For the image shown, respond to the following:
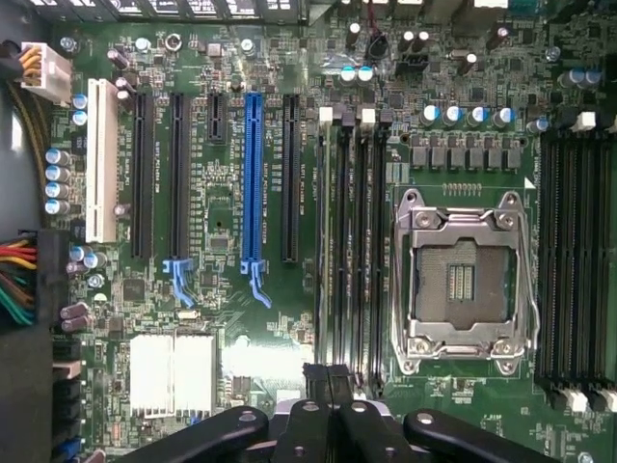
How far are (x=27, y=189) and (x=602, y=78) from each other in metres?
0.324

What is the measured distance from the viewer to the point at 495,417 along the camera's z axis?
21.3cm

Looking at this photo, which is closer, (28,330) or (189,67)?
(28,330)

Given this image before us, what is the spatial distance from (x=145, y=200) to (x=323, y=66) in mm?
124

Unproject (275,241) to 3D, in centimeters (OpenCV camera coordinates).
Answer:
(-1.8, 0.3, 21.2)

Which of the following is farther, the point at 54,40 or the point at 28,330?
the point at 54,40

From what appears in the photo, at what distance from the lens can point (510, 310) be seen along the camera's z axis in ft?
0.692

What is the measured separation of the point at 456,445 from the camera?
3.27 inches

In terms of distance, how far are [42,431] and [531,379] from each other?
0.259m

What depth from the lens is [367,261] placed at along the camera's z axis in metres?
0.211

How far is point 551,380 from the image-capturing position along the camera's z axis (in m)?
0.206

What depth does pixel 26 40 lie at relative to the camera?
0.661ft

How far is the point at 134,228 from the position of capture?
0.206 meters

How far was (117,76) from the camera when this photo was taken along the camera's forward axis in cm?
21.1

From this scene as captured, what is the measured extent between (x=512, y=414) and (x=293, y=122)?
205 millimetres

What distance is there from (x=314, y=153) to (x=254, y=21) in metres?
0.081

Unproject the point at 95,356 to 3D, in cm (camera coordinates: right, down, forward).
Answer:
(-12.0, 6.8, 21.3)

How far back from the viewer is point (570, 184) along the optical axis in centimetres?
20.9

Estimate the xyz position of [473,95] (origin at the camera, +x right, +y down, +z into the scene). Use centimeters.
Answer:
(9.3, -7.8, 21.1)

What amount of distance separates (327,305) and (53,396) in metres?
0.156
